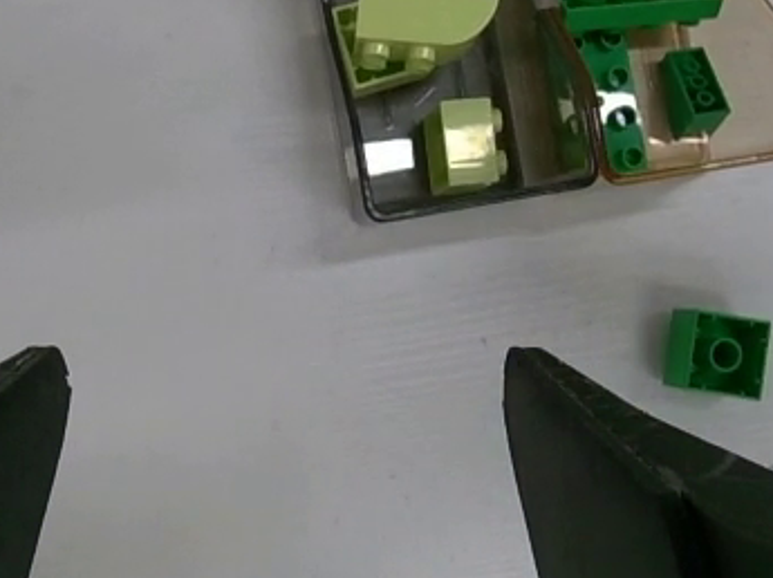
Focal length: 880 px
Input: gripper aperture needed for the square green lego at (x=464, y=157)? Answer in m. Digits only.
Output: 0.027
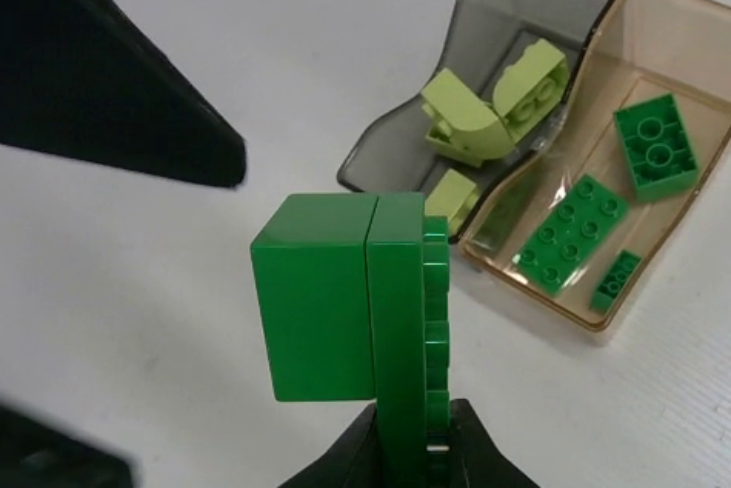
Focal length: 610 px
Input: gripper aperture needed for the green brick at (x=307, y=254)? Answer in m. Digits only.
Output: 0.019
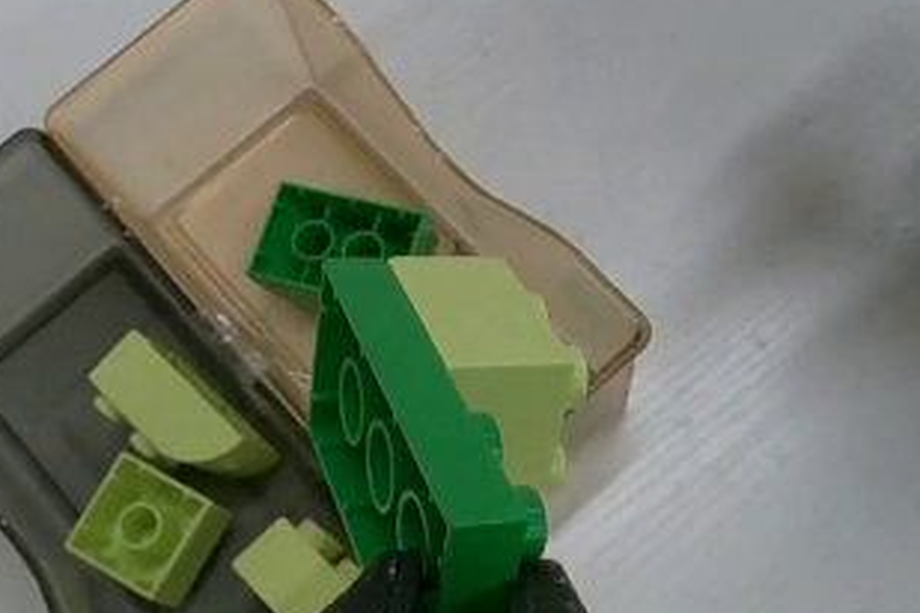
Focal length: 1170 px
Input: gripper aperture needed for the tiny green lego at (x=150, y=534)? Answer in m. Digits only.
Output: 0.036
